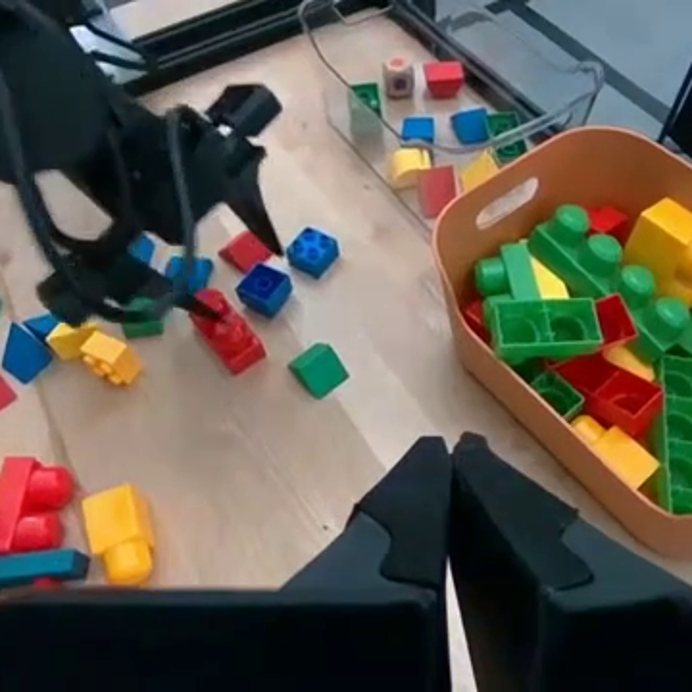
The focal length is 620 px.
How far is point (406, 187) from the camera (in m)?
0.569
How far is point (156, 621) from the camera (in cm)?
3.4
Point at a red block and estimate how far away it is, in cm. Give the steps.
Location: (24, 527)
Opposite edges: (16, 551), (42, 466)
Span in pixels = sqrt((42 - 16)^2 + (551 - 466)^2) = 89 px
Physical span ≈ 5.5 cm
Distance = focal length * physical span / span in pixels = 620 * 5.5 / 89 = 38.3 cm
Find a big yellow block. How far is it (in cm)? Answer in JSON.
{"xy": [112, 508], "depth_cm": 39.7}
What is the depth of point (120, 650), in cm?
3.4
